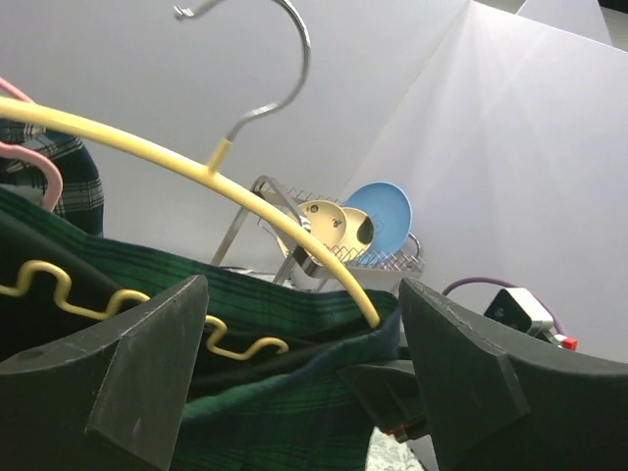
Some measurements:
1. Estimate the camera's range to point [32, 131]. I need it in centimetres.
Roughly 45.5 centimetres.
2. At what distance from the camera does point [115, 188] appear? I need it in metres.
The depth is 0.846 metres.
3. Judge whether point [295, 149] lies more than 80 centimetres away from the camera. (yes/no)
yes
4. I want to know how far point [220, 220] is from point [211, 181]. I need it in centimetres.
That's roughly 89.8 centimetres.
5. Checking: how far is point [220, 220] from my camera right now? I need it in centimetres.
Point [220, 220] sits about 106.2 centimetres away.
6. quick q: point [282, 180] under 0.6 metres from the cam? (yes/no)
no
